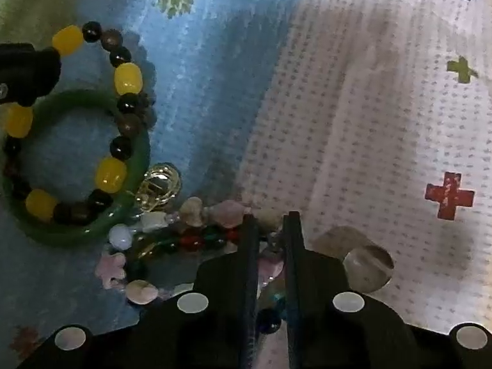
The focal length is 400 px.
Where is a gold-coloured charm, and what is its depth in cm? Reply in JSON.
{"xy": [159, 189], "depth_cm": 15.2}
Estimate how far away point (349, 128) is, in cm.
16.0
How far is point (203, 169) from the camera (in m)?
0.155
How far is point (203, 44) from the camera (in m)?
0.177
